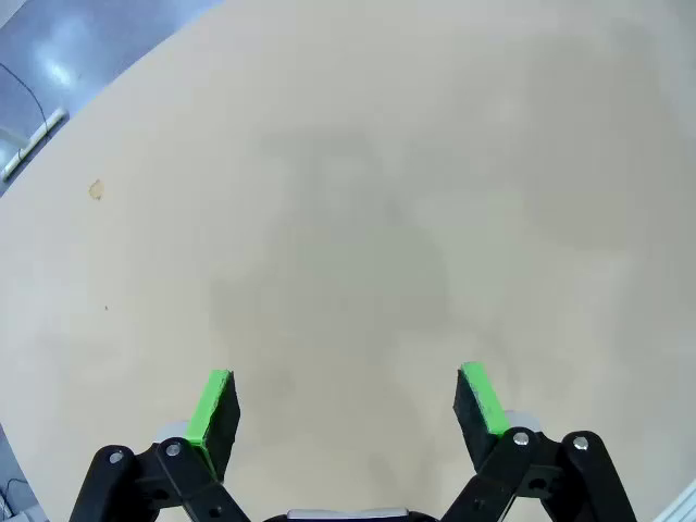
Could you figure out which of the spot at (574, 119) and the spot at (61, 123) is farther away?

the spot at (61, 123)

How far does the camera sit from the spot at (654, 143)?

roughly 24.1 centimeters

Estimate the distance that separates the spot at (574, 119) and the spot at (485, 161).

roughly 8.7 centimeters

